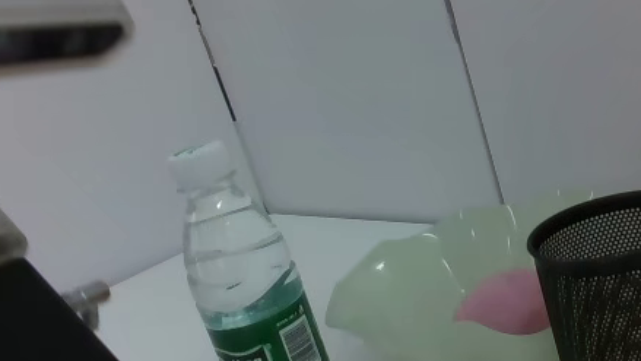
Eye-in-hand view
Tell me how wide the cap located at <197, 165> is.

about 22 millimetres

